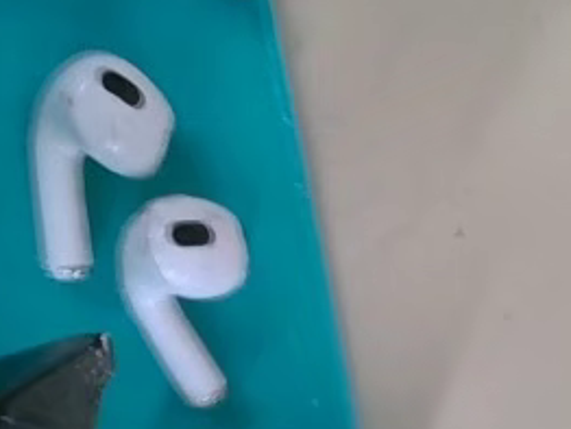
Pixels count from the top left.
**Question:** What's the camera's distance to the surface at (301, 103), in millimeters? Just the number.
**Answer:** 191

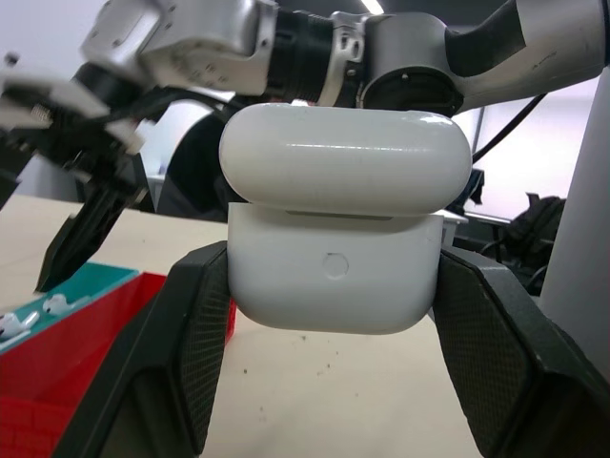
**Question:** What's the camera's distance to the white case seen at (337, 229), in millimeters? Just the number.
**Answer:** 84

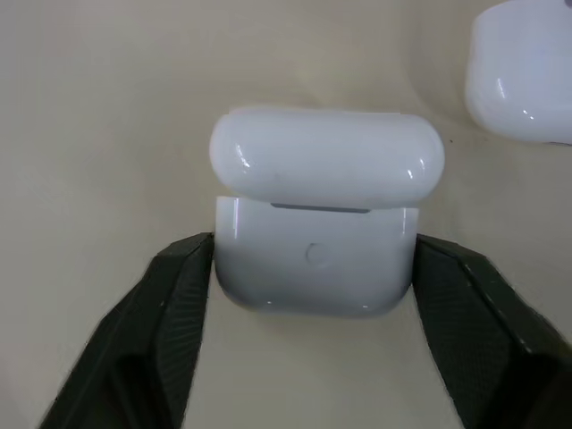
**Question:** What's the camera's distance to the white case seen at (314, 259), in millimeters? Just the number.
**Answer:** 86

